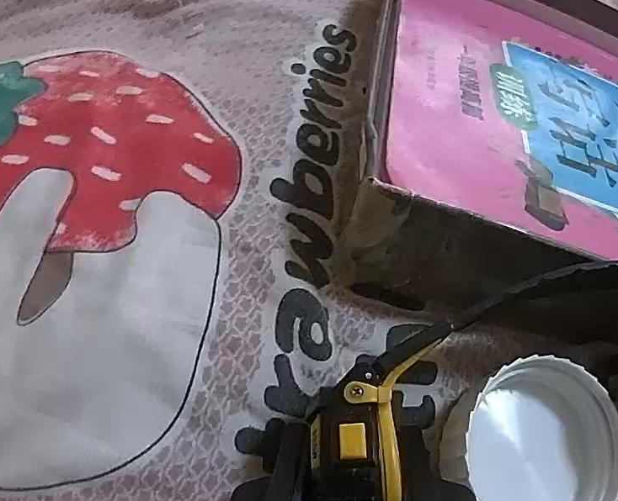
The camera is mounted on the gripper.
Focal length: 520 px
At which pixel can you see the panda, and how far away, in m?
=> The camera can't see the panda from here.
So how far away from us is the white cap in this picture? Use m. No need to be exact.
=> around 0.12 meters
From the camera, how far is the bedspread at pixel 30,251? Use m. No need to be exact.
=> around 0.13 meters
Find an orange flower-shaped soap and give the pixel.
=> I can't tell, because I don't see any orange flower-shaped soap.
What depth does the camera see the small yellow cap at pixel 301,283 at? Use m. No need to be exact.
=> I can't answer that: there isn't a small yellow cap in the photo.
